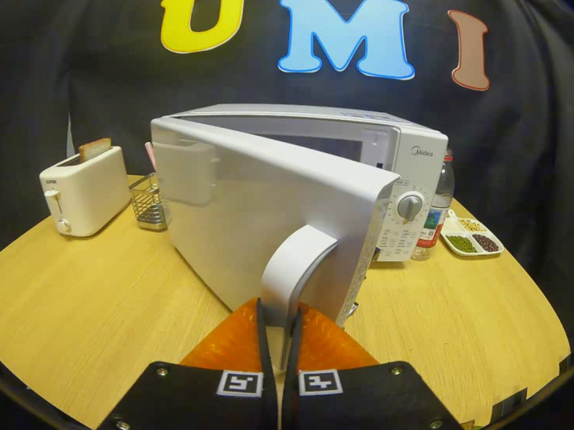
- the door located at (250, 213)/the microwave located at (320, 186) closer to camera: The microwave
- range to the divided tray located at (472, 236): 430 mm
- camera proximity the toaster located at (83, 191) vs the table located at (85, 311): The table
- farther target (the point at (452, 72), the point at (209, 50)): The point at (209, 50)
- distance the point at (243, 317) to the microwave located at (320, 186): 86 mm
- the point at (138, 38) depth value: 509 mm
